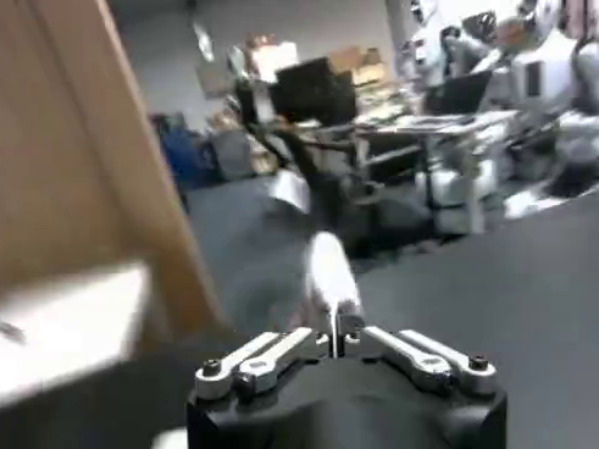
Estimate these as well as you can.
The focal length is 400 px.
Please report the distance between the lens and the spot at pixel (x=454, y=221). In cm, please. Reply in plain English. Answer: The depth of the spot at pixel (x=454, y=221) is 280.1 cm.
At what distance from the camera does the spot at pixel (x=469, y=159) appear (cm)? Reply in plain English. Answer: The estimated depth of the spot at pixel (x=469, y=159) from the camera is 187.3 cm.
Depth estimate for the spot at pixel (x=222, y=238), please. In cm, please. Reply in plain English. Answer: From the lens, the spot at pixel (x=222, y=238) is about 395.2 cm away.
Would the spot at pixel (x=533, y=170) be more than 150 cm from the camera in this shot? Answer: yes
